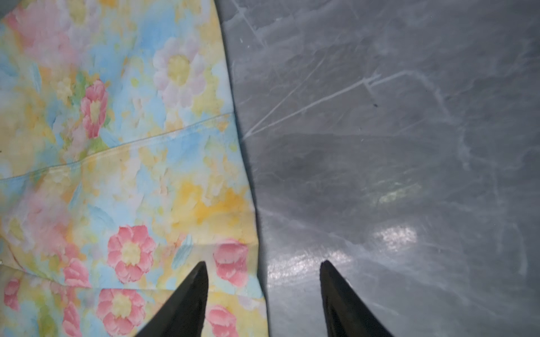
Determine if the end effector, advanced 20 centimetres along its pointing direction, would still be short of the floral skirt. No.
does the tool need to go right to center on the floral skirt No.
